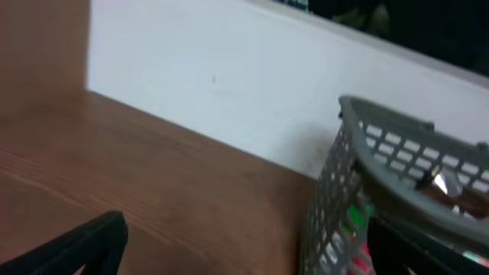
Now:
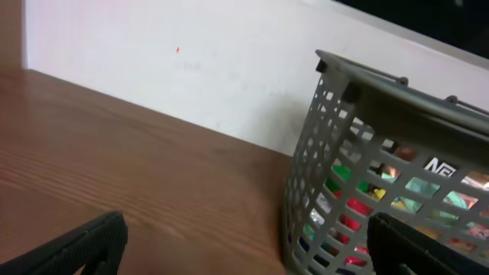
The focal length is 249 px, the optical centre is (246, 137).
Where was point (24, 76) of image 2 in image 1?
[85, 98]
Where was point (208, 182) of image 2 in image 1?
[234, 206]
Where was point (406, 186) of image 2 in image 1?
hidden
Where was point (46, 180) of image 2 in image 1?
[103, 200]
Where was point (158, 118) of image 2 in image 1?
[194, 138]
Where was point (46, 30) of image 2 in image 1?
[105, 59]
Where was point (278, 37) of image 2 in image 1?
[308, 70]
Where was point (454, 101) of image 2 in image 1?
[484, 148]
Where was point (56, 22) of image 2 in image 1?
[114, 53]
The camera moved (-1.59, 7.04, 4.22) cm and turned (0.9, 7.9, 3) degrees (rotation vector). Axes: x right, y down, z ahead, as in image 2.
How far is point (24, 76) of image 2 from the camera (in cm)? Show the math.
In image 1: (85, 98)
Lens distortion: small
Corrected for the turn = (85, 98) rotated by (-0.9, -7.9, -3) degrees = (30, 108)
Disparity in y = 108 − 76 = 32 px
Pixels from centre = 108 − 137 = -29 px
Depth = (focal length × move down − pixels from centre × move ahead) / disparity = (249 × 7.04 − (-29) × 4.22) / 32 = (1752.96 − (-122.38)) / 32 = 1875.34 / 32 = 58.6 cm
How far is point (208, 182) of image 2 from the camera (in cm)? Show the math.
In image 1: (234, 206)
Lens distortion: small
Corrected for the turn = (234, 206) rotated by (-0.9, -7.9, -3) degrees = (203, 213)
Disparity in y = 213 − 182 = 31 px
Pixels from centre = 213 − 137 = 76 px
Depth = (focal length × move down − pixels from centre × move ahead) / disparity = (249 × 7.04 − 76 × 4.22) / 31 = (1752.96 − 320.72) / 31 = 1432.24 / 31 = 46.2 cm
